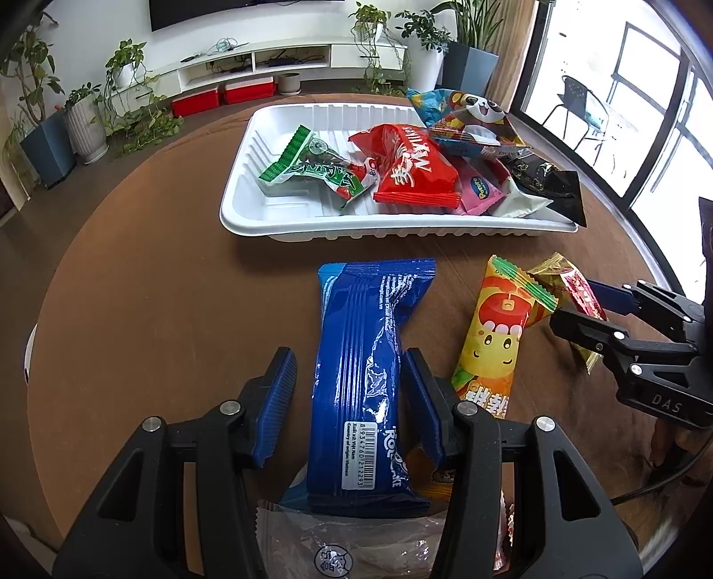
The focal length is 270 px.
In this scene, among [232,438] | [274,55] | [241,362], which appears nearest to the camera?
[232,438]

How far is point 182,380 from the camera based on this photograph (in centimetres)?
11.2

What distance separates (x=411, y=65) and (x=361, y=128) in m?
1.82

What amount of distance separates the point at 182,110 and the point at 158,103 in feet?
0.64

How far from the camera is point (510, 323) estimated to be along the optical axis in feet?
0.36

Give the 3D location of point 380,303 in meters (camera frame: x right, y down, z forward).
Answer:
(0.013, 0.007, 0.112)

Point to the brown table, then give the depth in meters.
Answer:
(156,290), 0.139 meters

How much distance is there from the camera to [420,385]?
0.09 metres

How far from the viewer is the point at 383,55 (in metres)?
1.30

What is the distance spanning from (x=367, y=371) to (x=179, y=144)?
32.0 cm

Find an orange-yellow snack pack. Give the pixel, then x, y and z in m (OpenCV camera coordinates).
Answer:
(495,339), at (0.065, 0.023, 0.108)

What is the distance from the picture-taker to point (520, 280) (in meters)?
0.12

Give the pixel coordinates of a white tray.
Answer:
(250, 214)

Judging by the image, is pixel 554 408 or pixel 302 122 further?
pixel 302 122

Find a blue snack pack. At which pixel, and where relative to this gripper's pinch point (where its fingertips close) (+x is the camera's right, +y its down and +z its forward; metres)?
(366, 356), offset (0.007, -0.009, -0.033)

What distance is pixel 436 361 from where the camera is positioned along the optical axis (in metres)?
0.13

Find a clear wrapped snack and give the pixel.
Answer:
(357, 544)

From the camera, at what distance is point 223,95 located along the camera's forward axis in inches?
54.79

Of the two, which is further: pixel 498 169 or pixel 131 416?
pixel 498 169

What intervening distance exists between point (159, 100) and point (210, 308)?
182.9 centimetres

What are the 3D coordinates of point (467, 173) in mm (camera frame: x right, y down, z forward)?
(86, -82, 175)

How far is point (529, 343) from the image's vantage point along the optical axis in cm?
13.8
